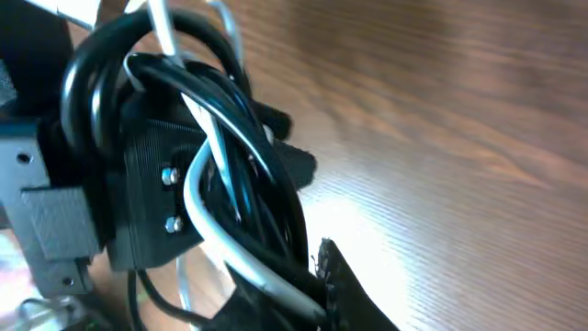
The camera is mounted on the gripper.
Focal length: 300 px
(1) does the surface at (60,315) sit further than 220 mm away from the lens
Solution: Yep
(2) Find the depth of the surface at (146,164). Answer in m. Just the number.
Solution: 0.105
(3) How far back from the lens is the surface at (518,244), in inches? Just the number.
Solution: 8.8
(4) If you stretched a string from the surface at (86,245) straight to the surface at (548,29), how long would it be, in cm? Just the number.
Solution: 30.0
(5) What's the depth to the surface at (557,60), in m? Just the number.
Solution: 0.208
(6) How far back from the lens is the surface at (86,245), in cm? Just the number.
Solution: 9.7
